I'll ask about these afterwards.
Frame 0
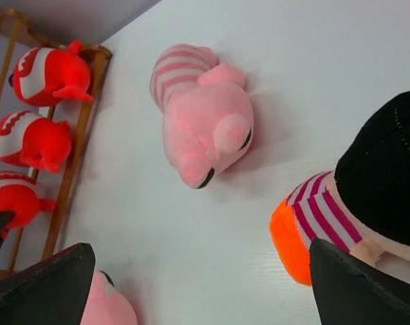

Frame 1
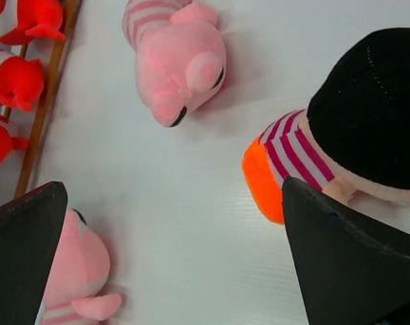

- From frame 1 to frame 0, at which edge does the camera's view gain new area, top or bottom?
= top
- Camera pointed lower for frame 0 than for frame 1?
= no
